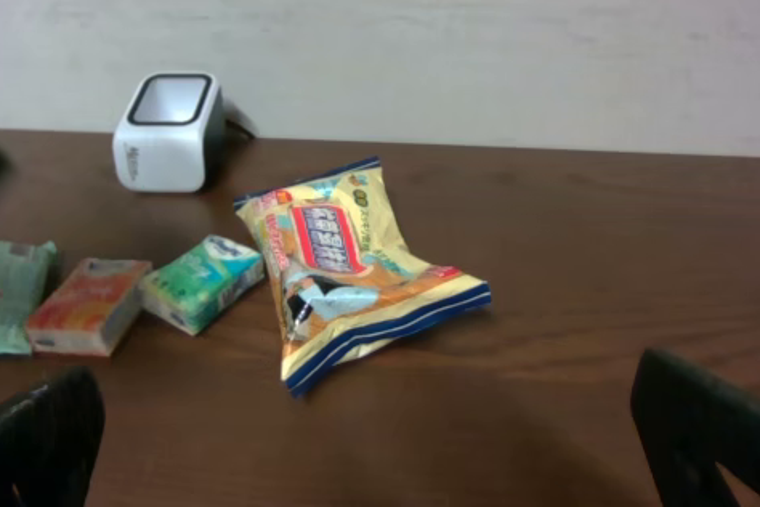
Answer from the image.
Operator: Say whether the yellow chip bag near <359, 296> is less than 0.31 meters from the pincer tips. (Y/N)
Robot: Y
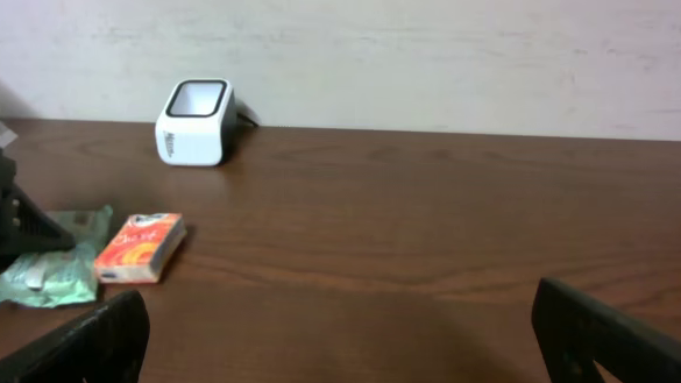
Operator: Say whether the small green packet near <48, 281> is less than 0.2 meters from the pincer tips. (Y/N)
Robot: N
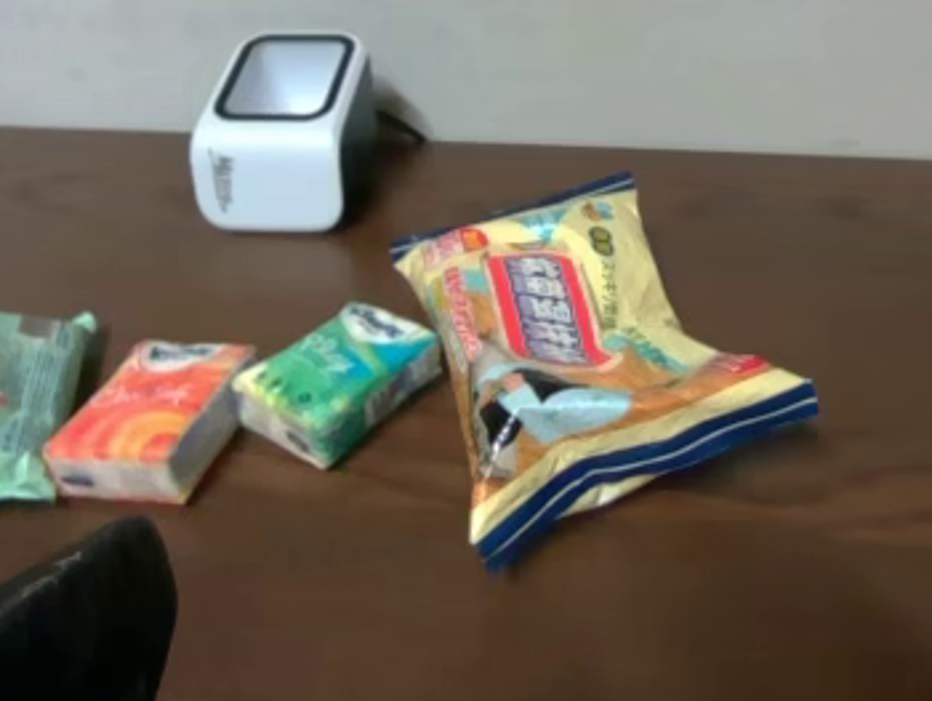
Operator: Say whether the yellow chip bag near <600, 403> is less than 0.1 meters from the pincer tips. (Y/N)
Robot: N
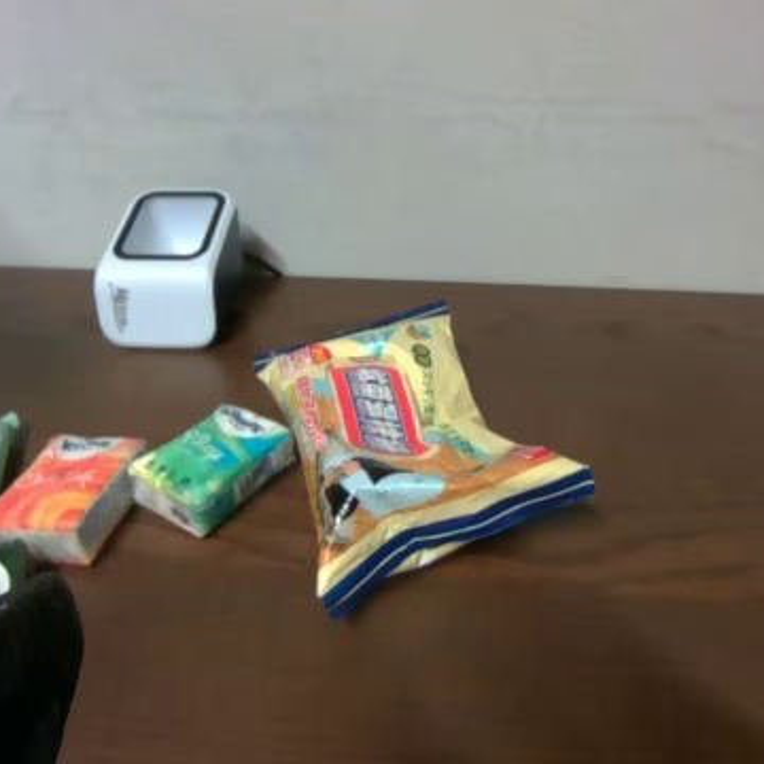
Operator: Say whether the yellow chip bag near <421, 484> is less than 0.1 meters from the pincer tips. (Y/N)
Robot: N
